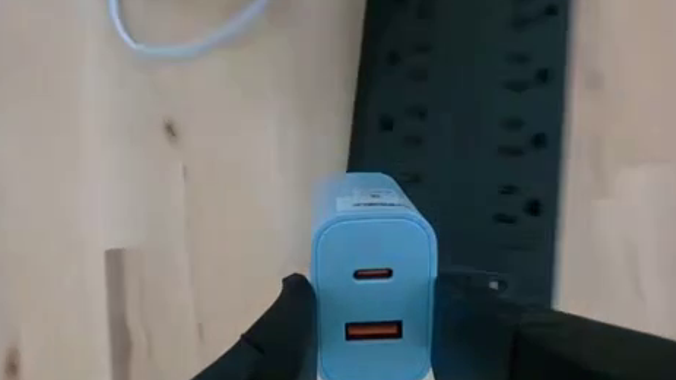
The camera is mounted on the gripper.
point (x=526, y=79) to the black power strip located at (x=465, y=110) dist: 3.3 centimetres
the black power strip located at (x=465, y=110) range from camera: 22.6 centimetres
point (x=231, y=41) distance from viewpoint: 25.2 centimetres
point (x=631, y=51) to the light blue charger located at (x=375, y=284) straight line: 22.8 centimetres
